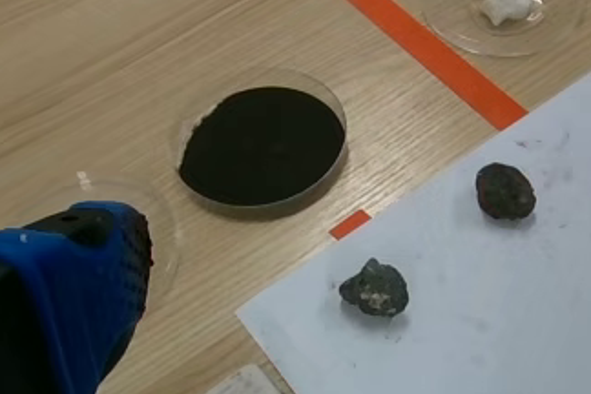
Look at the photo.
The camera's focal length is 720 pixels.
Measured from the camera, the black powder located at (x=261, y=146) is 0.362 m away.
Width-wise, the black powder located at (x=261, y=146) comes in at 0.082 m.
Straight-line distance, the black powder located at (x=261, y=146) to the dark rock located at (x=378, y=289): 0.108 m.
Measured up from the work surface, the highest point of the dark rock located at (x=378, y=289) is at 0.016 m.
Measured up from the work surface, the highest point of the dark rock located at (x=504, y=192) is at 0.016 m.
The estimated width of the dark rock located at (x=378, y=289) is 0.024 m.
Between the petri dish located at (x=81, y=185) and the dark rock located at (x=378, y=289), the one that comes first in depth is the dark rock.
